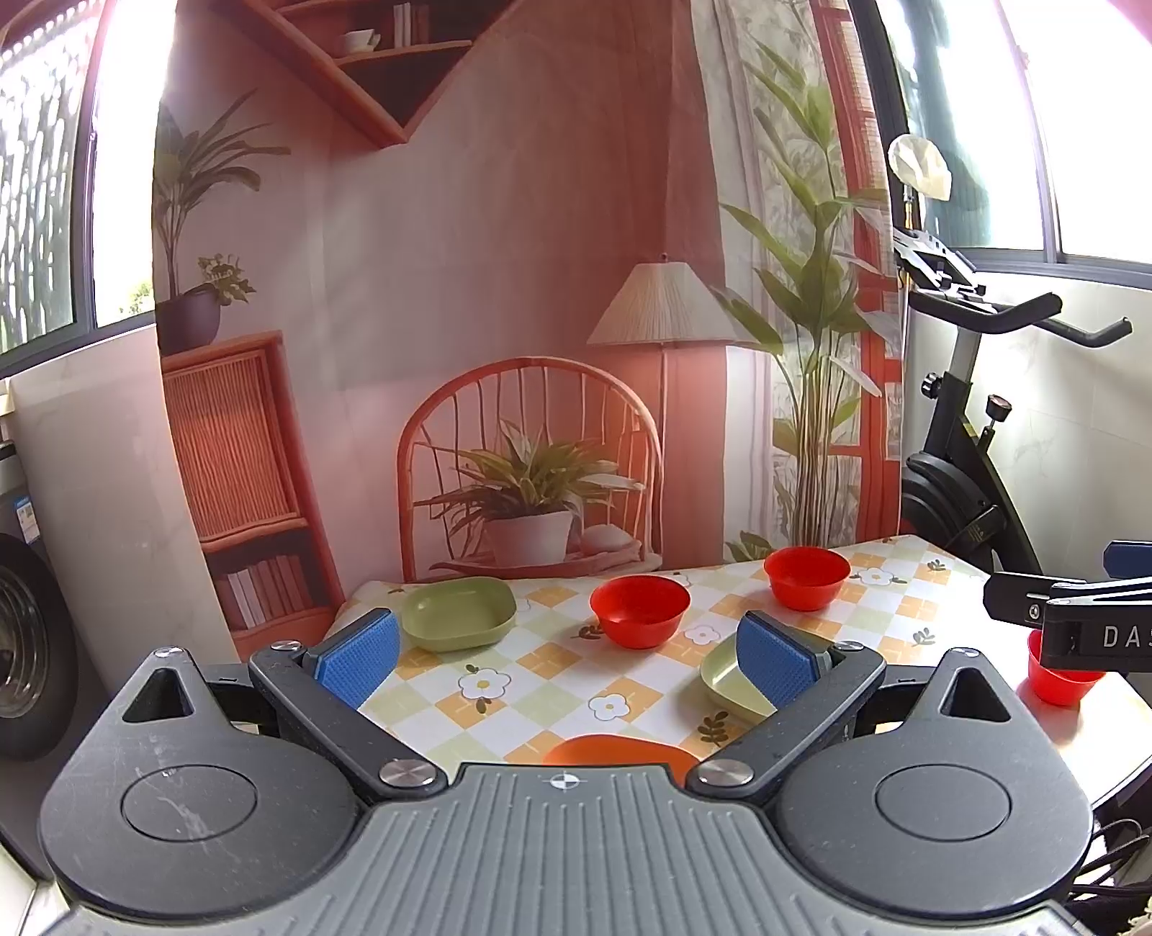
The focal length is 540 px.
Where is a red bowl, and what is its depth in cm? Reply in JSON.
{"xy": [638, 609], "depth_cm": 66.5}
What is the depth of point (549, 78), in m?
0.624
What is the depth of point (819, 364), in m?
0.850
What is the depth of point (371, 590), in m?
0.790
